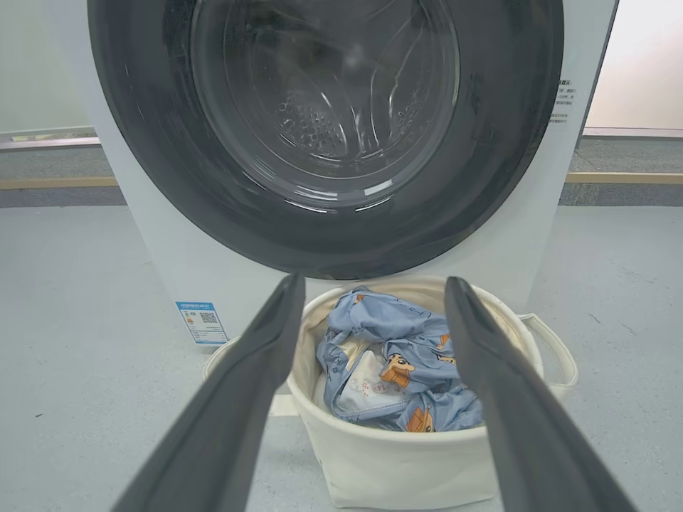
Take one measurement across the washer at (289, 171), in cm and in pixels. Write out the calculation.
Real size ≈ 59.1 cm
Endpoints: (114, 171), (566, 171)
Apparent size = 566 - 114 = 452 px
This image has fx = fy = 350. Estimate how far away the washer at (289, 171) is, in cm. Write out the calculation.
Distance from the camera = focal length × real size / apparent size = 350 × 59.1 / 452 = 45.8 cm
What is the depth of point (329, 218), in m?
0.476
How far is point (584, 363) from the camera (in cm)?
64.5
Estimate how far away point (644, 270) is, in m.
0.872
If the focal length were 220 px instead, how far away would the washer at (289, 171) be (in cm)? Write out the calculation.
Distance from the camera = focal length × real size / apparent size = 220 × 59.1 / 452 = 28.8 cm
